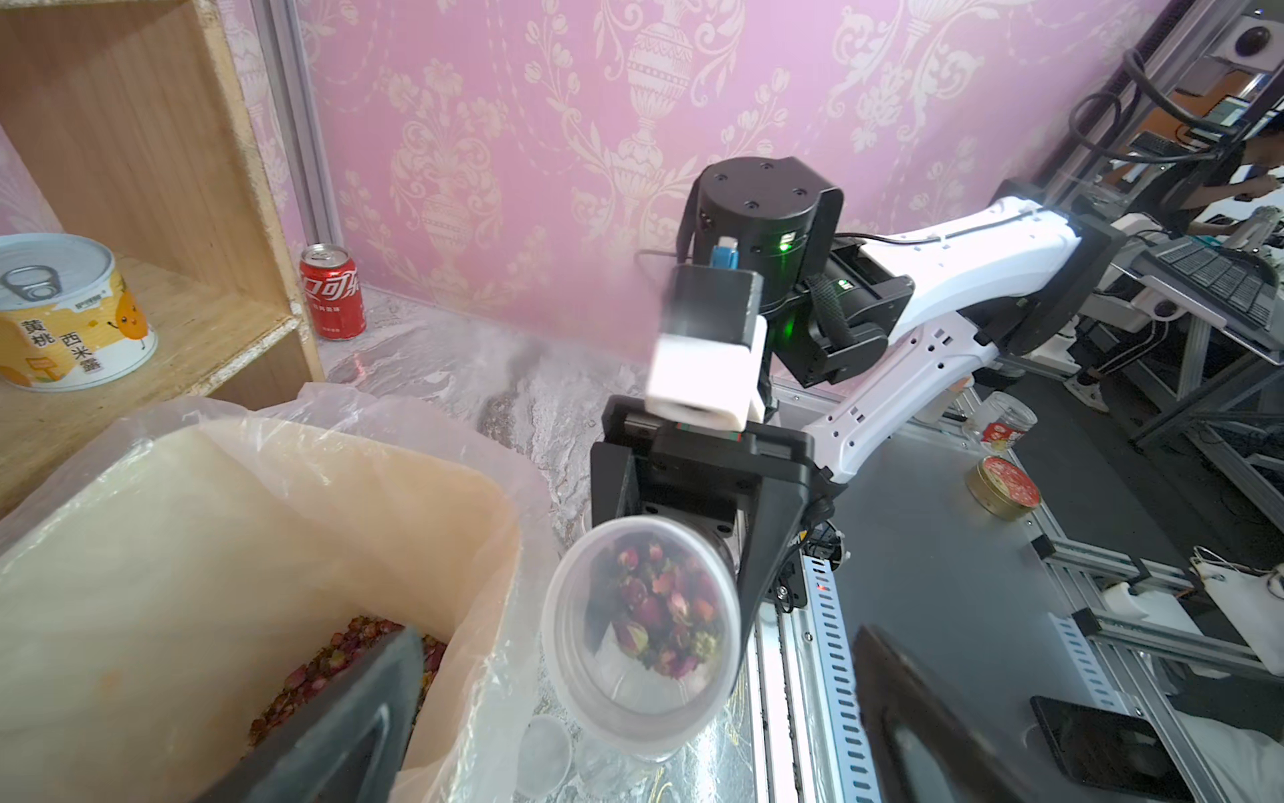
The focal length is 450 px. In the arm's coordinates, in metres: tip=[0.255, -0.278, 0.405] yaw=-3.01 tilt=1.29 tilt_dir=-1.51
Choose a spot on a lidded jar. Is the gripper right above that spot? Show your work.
Lidded jar: at (640, 618)
Spot straight below the gripper: (603, 703)
Gap right in the picture ≈ 0.007 m
Gap up in the picture ≈ 0.017 m
Picture right, in the arm's axes = (cos(yaw), sin(yaw)) = (cos(-3.01), sin(-3.01)) = (-0.991, -0.131)
Picture up, in the arm's axes = (-sin(yaw), cos(yaw)) = (0.131, -0.991)
Move = gap right × picture right + gap up × picture up = 0.007 × (-0.991, -0.131) + 0.017 × (0.131, -0.991) = (-0.005, -0.018) m
New position = tip + move = (0.255, -0.278) + (-0.005, -0.018) = (0.250, -0.296) m
Length of the move = √((-0.005)² + (-0.018)²) = 0.019 m
Lined up (within 0.02 m)? 0.019 < 0.02, so yes
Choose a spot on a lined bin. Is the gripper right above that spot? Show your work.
Lined bin: at (487, 500)
Spot straight below the gripper: (603, 703)
Gap right in the picture ≈ -0.056 m
Gap up in the picture ≈ 0.117 m
Picture right, in the arm's axes = (cos(yaw), sin(yaw)) = (cos(-3.01), sin(-3.01)) = (-0.991, -0.131)
Picture up, in the arm's axes = (-sin(yaw), cos(yaw)) = (0.131, -0.991)
Move = gap right × picture right + gap up × picture up = -0.056 × (-0.991, -0.131) + 0.117 × (0.131, -0.991) = (0.071, -0.109) m
New position = tip + move = (0.255, -0.278) + (0.071, -0.109) = (0.326, -0.387) m
Length of the move = √(0.071² + (-0.109)²) = 0.130 m
Lined up (within 0.02 m)? 0.130 ≥ 0.02, so no
